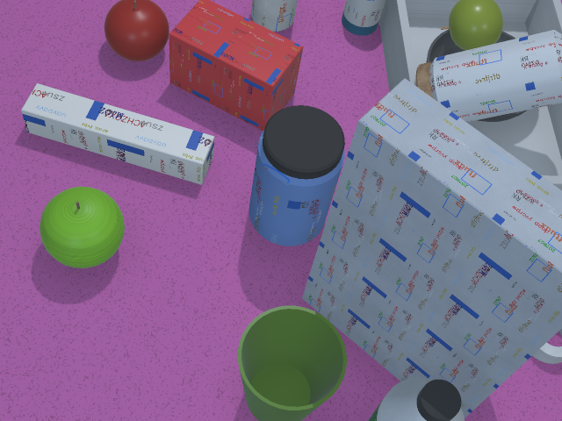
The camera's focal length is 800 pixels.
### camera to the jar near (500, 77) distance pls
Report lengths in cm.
79.1 centimeters

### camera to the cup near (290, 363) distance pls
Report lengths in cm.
74.9 centimeters

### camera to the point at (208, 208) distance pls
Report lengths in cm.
83.3 centimeters

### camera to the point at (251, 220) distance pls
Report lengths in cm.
82.1 centimeters

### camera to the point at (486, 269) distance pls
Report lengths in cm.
55.0 centimeters

